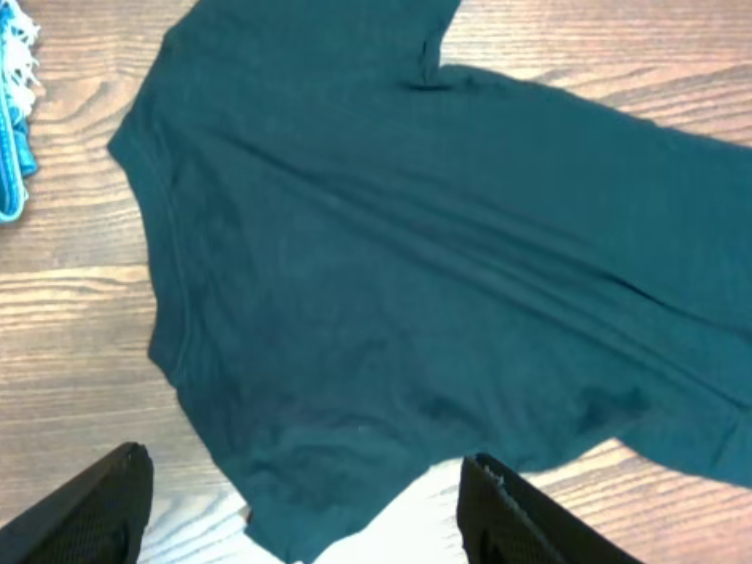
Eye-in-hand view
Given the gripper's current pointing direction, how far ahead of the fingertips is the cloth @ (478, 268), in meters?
0.275 m
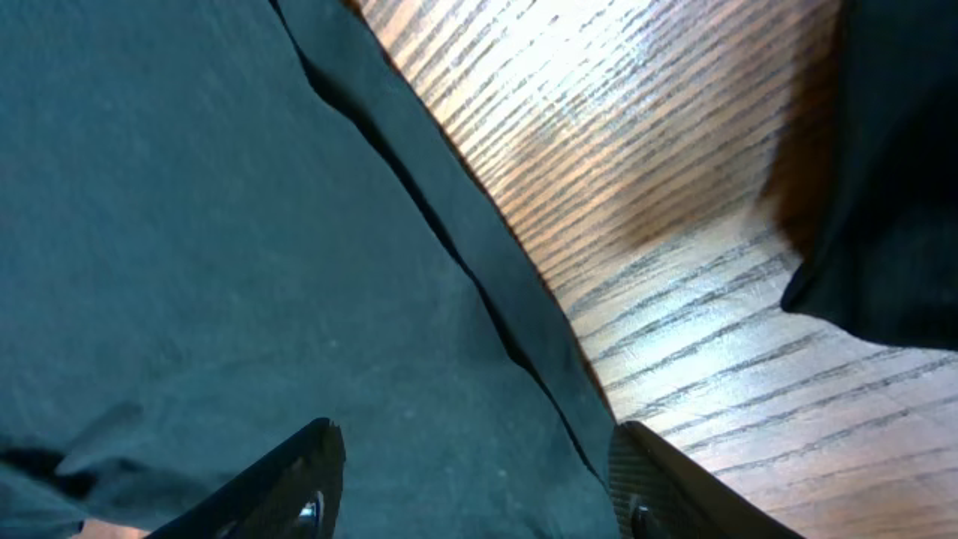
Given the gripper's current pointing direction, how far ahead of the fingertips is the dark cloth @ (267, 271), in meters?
0.082 m
